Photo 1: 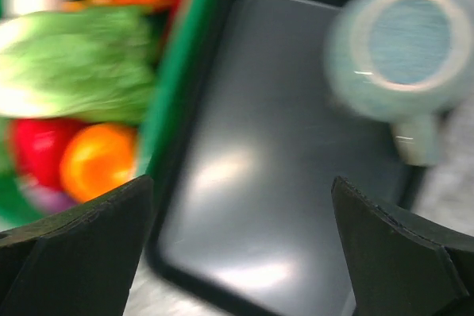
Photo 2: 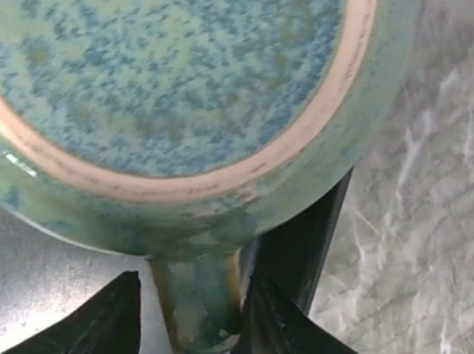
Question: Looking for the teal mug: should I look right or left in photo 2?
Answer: left

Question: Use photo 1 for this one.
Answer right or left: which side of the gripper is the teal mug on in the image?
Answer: right

